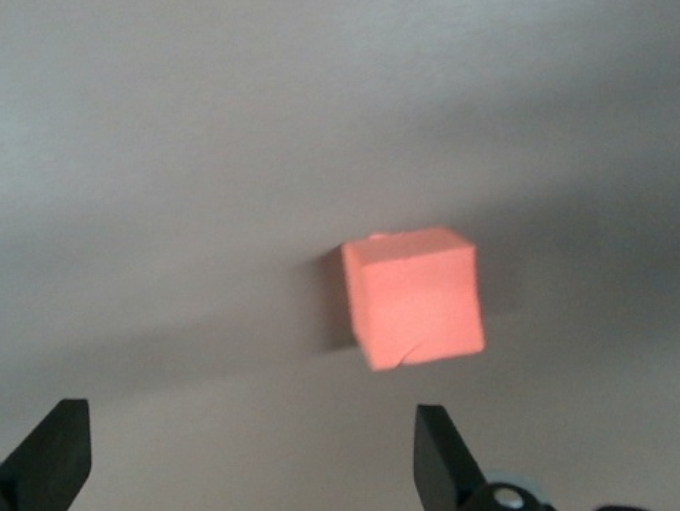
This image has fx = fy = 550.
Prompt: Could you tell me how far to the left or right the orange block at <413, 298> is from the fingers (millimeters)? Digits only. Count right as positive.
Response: 77

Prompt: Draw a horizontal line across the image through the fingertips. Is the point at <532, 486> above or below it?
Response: below

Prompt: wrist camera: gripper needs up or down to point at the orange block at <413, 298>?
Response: up

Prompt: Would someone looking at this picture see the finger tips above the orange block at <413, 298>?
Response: no

